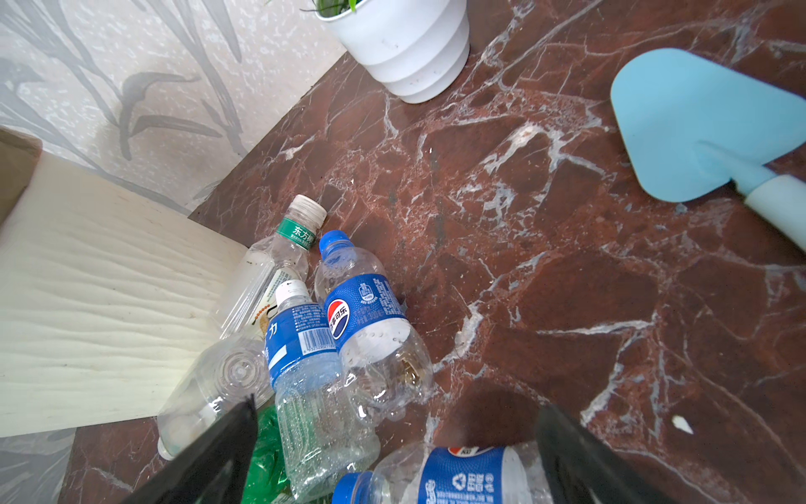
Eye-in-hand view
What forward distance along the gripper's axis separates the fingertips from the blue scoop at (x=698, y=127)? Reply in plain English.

Only counting the approach direction, the blue scoop at (x=698, y=127) is forward of the fingertip plane by 0.115 meters.

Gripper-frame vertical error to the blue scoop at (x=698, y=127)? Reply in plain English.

In the gripper's own frame, the vertical correction needed to align with the blue scoop at (x=698, y=127) is 0.075 meters up.

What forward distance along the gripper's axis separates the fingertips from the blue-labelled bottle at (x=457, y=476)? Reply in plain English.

Only counting the approach direction, the blue-labelled bottle at (x=457, y=476) is forward of the fingertip plane by 0.015 meters.

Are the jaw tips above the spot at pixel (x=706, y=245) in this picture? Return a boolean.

False.

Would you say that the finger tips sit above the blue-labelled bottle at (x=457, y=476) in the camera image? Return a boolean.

True.

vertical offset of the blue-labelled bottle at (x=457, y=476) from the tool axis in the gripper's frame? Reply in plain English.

The gripper's vertical error to the blue-labelled bottle at (x=457, y=476), expressed in its own frame, is 0.063 meters down.

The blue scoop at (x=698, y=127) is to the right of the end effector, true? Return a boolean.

true

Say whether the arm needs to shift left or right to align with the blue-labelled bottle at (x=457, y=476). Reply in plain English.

Relative to the end effector, the blue-labelled bottle at (x=457, y=476) falls on the right.

